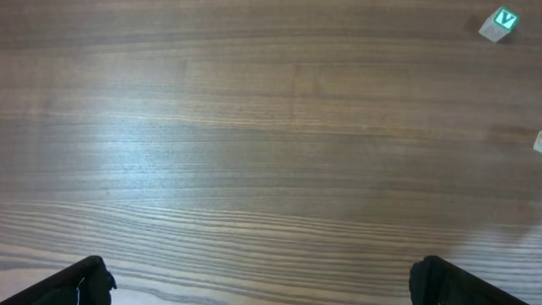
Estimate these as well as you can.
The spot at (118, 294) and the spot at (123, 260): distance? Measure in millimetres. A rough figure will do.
46 millimeters
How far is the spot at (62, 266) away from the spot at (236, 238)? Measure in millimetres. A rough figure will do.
248 millimeters
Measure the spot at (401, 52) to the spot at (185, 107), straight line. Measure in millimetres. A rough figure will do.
336 millimeters
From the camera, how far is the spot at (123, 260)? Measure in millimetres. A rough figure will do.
438 millimeters
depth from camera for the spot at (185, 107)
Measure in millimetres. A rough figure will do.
477 millimeters
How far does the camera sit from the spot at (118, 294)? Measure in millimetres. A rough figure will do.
430 millimeters
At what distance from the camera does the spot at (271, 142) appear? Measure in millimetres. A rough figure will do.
466 millimeters
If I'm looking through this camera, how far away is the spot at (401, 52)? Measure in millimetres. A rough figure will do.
491 millimeters
